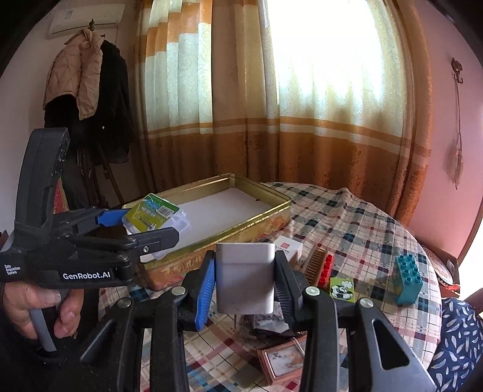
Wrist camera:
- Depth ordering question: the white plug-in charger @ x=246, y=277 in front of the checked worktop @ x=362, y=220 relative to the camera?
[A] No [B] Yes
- [B]
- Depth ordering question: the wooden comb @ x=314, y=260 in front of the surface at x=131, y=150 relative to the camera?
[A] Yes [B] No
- [A]
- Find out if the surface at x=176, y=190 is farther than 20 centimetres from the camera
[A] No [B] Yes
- [B]
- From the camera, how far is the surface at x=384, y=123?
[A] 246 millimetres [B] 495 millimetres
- [B]
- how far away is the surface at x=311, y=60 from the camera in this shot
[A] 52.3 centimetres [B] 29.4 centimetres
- [A]
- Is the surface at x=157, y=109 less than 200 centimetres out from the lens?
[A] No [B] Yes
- [B]
